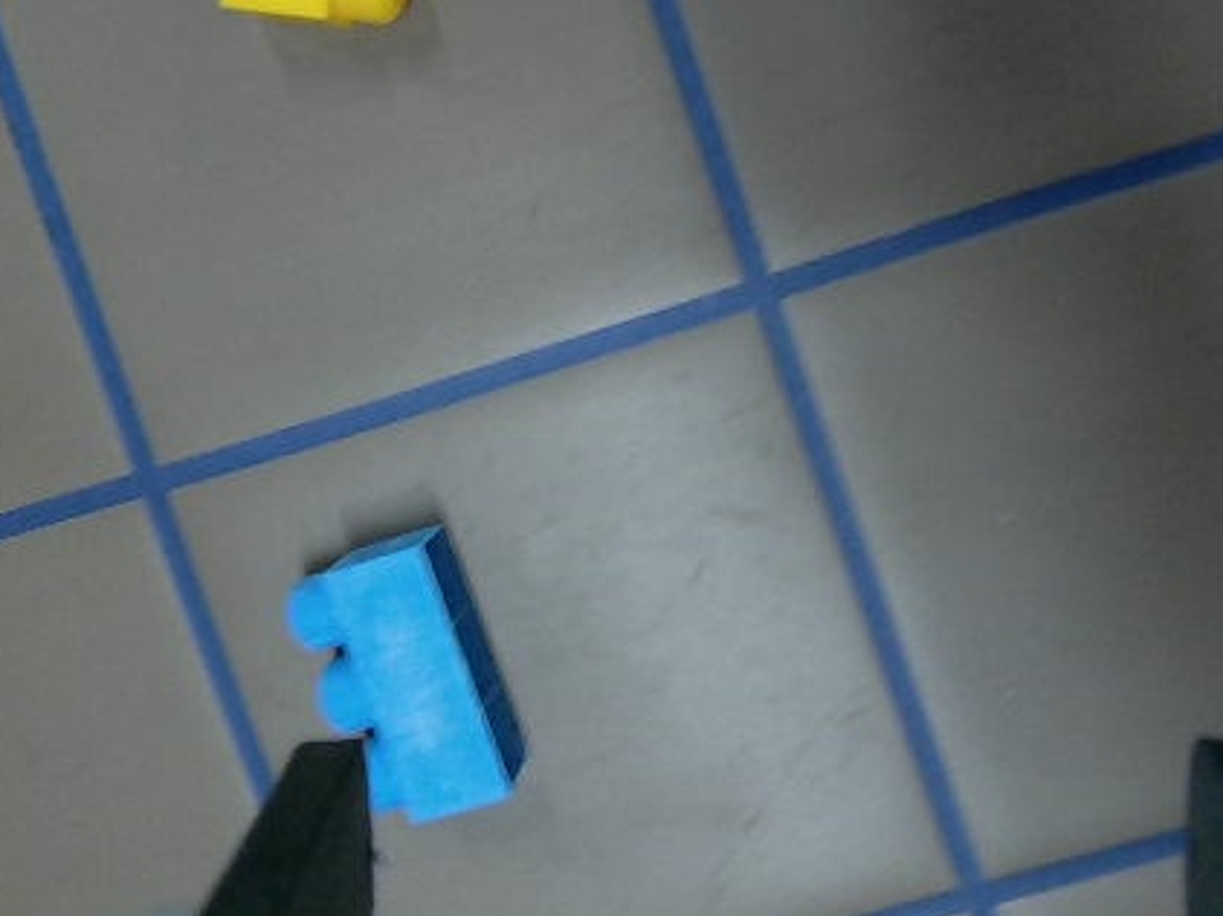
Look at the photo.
i wonder if the blue block at [415, 679] is wider than 5 centimetres yes
How long is the blue block at [415, 679], as best you can tell in centimeters? Round it. Number only. 10
Let me know the depth of the blue block at [415, 679]. Give it in centimeters. Round it. Number only. 47
